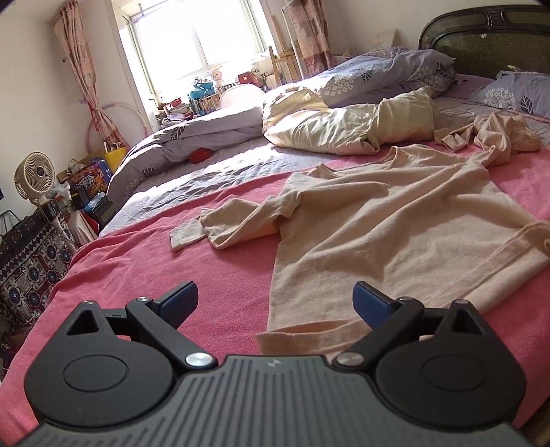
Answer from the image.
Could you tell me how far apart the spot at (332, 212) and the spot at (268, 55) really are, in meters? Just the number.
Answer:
2.459
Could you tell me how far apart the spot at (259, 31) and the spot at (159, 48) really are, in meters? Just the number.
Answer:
1.247
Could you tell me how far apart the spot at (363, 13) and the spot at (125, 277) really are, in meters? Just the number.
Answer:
2.575
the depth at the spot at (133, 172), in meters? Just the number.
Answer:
0.992
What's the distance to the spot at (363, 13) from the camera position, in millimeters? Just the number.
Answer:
1626
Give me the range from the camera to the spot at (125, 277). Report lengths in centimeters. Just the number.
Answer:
37.1
